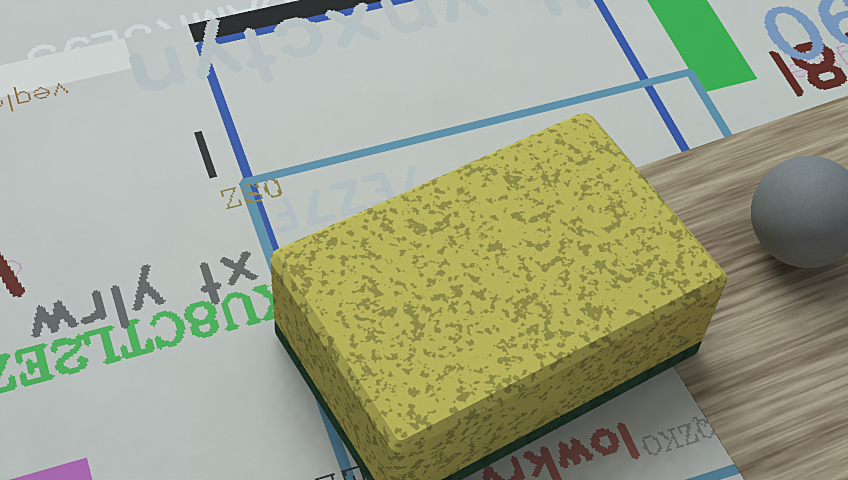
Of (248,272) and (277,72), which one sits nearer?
(248,272)

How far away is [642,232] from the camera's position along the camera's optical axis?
1.187 feet

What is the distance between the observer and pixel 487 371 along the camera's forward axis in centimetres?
33.6

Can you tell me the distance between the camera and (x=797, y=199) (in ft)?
1.252

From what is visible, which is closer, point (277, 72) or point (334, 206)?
point (334, 206)

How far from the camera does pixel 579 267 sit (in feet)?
1.163

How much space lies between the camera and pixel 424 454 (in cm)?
33.3

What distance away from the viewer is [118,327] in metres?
0.381

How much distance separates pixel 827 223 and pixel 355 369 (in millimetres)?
137

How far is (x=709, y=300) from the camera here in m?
0.359

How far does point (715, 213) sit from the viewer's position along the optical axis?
41.3cm

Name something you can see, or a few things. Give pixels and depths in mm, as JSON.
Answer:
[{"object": "ball", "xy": [803, 211], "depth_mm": 381}]

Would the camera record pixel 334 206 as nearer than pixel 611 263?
No

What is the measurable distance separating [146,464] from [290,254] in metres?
0.065

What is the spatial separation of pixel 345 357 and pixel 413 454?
0.028 m

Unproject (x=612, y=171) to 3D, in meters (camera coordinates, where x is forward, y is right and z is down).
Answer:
(0.373, 0.050, -0.018)

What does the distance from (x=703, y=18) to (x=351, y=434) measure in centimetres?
19.4

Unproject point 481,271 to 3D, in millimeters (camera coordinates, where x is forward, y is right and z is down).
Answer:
(352, 14, 8)
